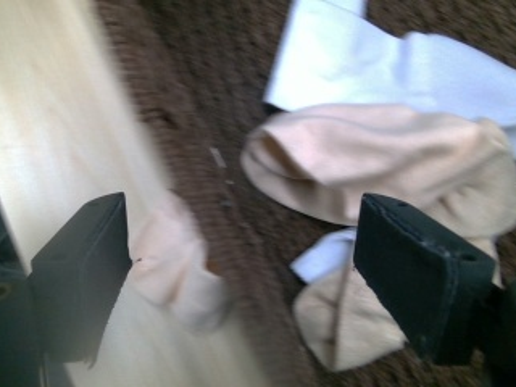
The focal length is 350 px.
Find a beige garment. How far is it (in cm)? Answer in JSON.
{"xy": [171, 278], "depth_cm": 25.6}
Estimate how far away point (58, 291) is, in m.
0.069
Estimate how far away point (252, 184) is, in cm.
24.6
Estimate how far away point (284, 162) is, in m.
0.224
